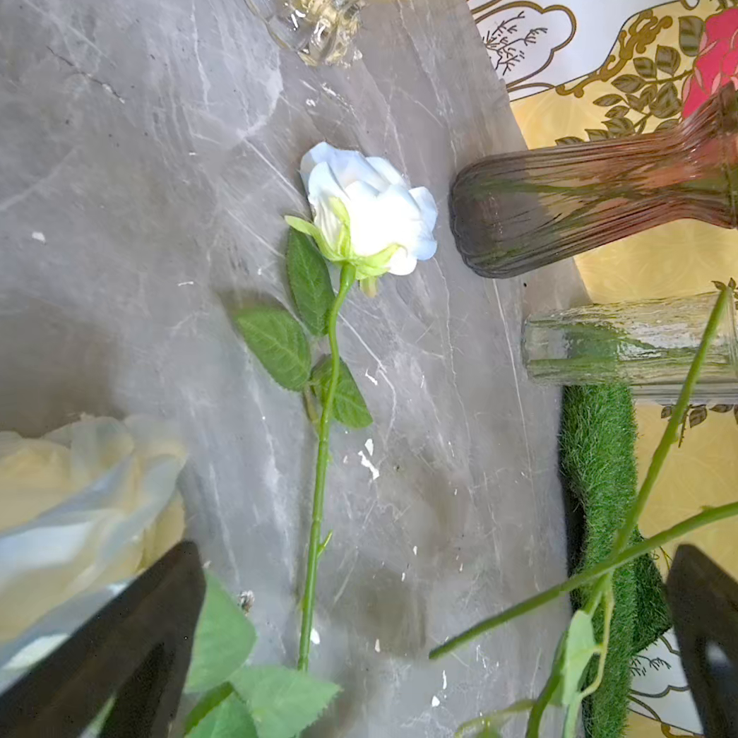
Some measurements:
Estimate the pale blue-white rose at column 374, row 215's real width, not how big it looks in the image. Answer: That'd be about 7.2 centimetres.
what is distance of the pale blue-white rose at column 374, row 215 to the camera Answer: Roughly 24.3 centimetres from the viewpoint.
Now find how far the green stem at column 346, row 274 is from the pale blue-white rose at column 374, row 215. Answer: Close to 4.1 centimetres.
